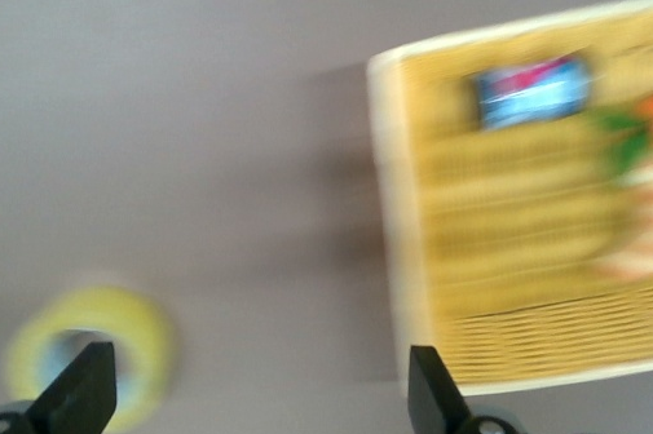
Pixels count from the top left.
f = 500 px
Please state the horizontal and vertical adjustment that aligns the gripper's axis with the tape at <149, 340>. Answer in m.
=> left by 0.113, then down by 0.107
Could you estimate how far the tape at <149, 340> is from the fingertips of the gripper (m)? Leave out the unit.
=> 0.289
